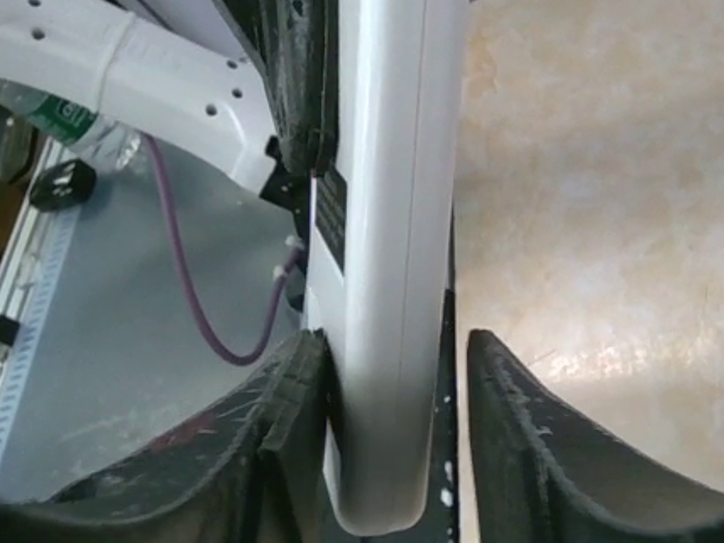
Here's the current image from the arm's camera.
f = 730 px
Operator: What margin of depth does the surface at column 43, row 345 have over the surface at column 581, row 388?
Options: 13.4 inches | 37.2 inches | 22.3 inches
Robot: 13.4 inches
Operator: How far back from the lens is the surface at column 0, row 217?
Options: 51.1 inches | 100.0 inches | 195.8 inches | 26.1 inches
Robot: 100.0 inches
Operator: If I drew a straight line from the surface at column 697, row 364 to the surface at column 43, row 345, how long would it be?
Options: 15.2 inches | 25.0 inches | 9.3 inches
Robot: 25.0 inches
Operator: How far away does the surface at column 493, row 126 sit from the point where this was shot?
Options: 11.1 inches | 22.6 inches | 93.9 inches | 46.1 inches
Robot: 22.6 inches
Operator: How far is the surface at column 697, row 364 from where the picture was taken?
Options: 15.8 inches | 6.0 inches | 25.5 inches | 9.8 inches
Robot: 15.8 inches
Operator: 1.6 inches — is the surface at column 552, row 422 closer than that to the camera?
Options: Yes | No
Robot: No
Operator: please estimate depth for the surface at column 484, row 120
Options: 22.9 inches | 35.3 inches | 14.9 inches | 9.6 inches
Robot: 22.9 inches
